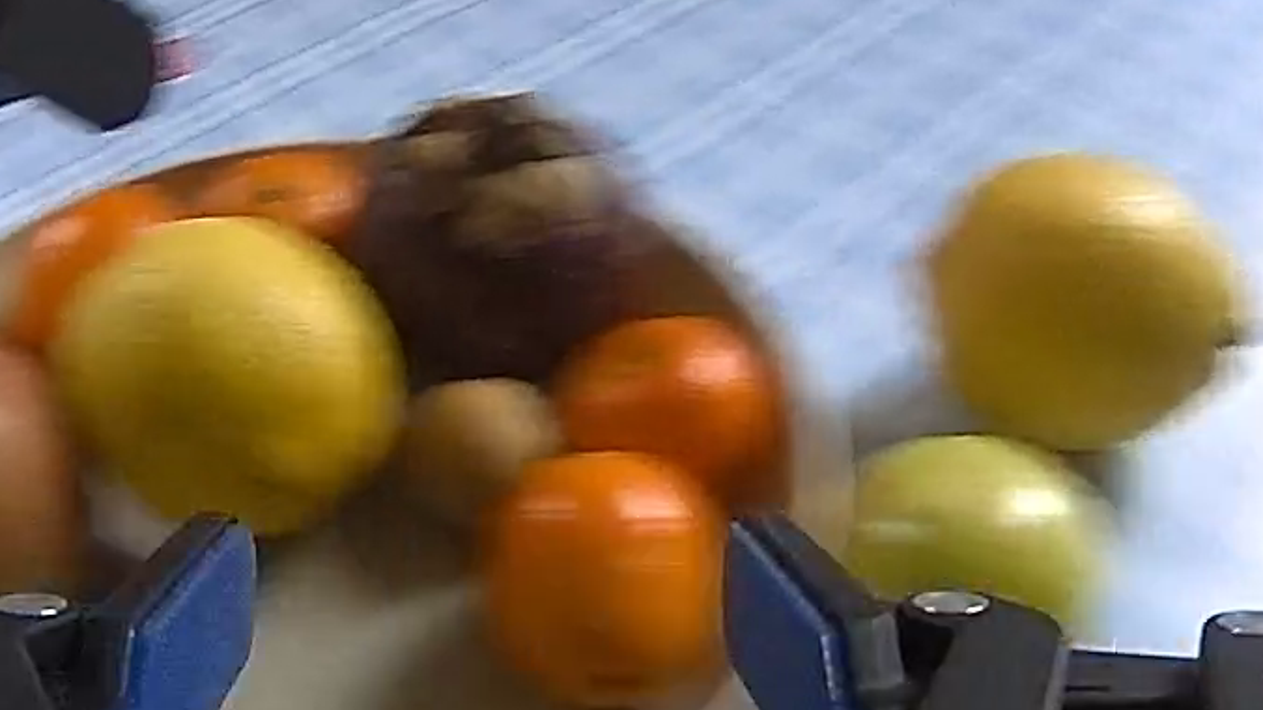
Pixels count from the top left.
Q1. If the lemon at (225, 367) had to be moved to sit on the centre marker, should it go right or left?
A1. right

Q2. If the lemon at (225, 367) were shoved to the right across the picture, would it head toward the middle or the edge?
A2. the middle

